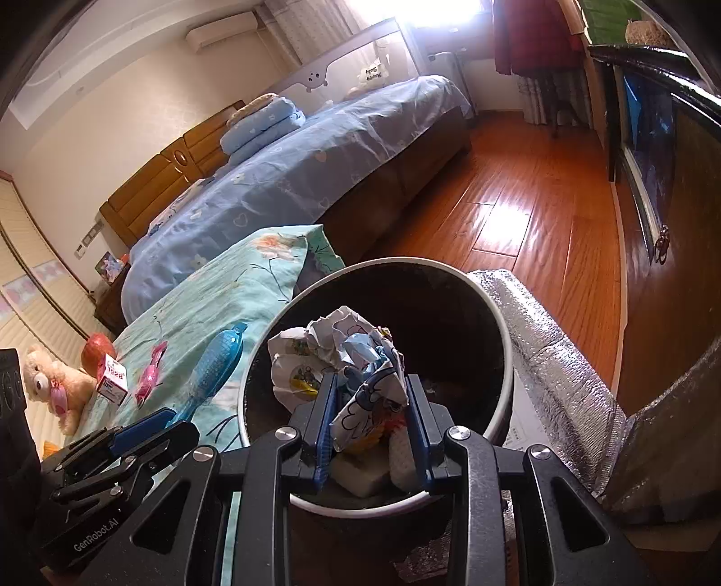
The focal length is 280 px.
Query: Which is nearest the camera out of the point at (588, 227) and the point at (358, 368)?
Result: The point at (358, 368).
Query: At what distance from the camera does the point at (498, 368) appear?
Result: 6.0in.
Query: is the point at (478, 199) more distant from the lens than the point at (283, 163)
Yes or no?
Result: Yes.
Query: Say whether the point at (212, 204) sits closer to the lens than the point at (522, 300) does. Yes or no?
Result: No.
